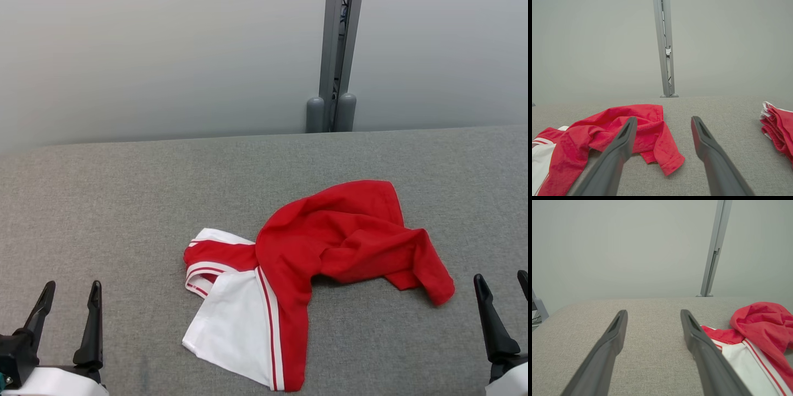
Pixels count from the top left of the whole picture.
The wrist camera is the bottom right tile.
> Along the viewing direction, how far away is the garment at (760,336)? Report lengths in centimetres. Just the number.
23.4
> Camera-wise, the spot at (697,332) or the spot at (710,250), which is closer?
spot at (697,332)
> Which of the two, the spot at (615,272) or the spot at (760,378), is further from the camera?
spot at (615,272)
> Which lies at the greater depth: the spot at (537,365) or the spot at (577,281)?
spot at (577,281)
> Let me know the depth of the spot at (598,208). Report lengths in centimetres. Just the number.
58.0
> How far is the garment at (760,336) away from the spot at (598,208)? Report lengths in centimetres. Just the number.
73.4
